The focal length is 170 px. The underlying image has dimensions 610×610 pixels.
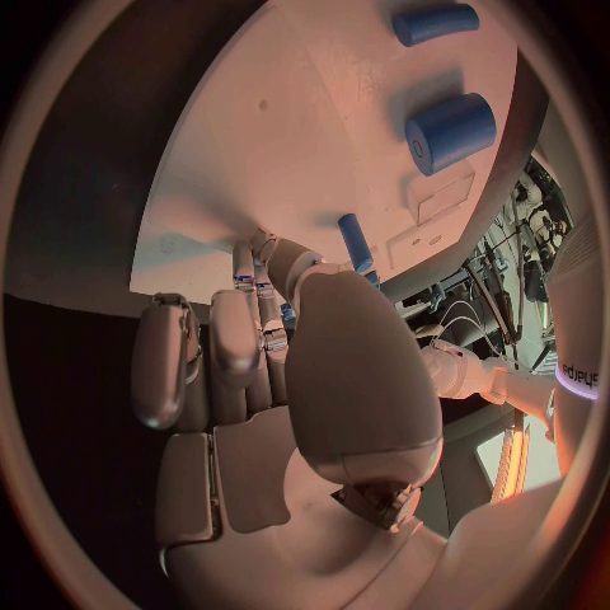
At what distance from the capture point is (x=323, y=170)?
0.344ft

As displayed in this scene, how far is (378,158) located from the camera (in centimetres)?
10.1

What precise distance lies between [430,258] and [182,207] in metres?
0.44

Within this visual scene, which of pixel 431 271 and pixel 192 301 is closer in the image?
pixel 192 301

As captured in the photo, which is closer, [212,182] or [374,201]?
[212,182]

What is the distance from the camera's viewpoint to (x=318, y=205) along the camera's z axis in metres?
0.13

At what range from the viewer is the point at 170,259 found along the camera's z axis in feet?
0.42

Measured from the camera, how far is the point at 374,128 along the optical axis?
0.08 m

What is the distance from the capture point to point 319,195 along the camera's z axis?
0.12 meters

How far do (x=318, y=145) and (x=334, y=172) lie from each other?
0.02 m

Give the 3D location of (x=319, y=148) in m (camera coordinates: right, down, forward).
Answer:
(0.012, -0.078, 0.090)

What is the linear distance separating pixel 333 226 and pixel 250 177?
9.0cm

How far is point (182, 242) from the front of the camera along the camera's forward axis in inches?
4.68

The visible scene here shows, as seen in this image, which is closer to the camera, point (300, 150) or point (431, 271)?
point (300, 150)

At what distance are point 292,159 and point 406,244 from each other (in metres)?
0.20

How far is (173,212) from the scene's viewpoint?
94 millimetres

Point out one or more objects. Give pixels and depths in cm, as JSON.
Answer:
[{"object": "small blue pin", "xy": [356, 243], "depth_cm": 12.3}]

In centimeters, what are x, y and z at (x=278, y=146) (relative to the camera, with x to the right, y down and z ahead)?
(-1.3, -7.4, 8.4)
